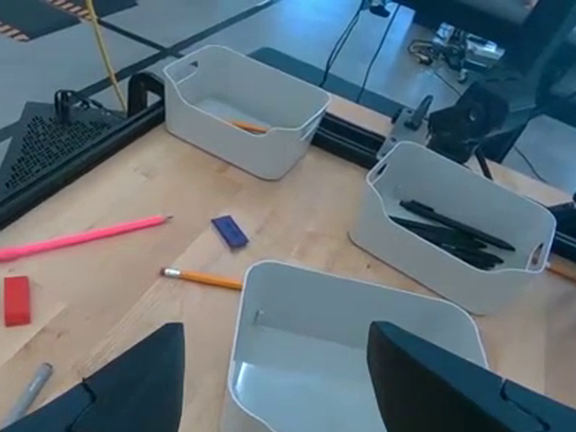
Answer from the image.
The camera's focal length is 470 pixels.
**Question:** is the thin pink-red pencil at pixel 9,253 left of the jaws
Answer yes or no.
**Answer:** Yes.

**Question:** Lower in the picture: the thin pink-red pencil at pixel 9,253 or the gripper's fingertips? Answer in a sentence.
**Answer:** The gripper's fingertips are lower in the picture.

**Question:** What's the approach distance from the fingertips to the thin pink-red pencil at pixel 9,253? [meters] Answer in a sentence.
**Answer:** Depth-wise, along the approach, the thin pink-red pencil at pixel 9,253 lies in front of the fingers by 0.317 meters.

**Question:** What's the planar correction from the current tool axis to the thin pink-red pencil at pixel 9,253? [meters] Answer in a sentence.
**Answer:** The gripper should go 0.224 meters to the left and 0.084 meters down.

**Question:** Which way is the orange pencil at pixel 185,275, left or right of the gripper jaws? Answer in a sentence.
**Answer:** The orange pencil at pixel 185,275 is positioned to the gripper's left.

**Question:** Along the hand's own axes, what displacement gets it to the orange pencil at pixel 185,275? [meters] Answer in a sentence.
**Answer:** Shift 0.061 meters to the left, 0.112 meters down and 0.335 meters forward.

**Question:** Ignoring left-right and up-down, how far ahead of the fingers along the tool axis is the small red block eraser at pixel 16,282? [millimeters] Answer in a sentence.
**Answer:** The approach depth from the fingertips to the small red block eraser at pixel 16,282 is about 288 millimeters.

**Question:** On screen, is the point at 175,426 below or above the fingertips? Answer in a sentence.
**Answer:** The point at 175,426 appears below the fingertips in the picture.

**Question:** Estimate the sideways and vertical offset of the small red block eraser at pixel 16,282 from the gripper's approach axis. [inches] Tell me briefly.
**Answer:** Shift 8.1 inches to the left and 4.0 inches down.

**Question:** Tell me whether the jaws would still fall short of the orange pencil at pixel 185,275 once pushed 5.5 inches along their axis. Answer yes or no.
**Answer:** Yes.

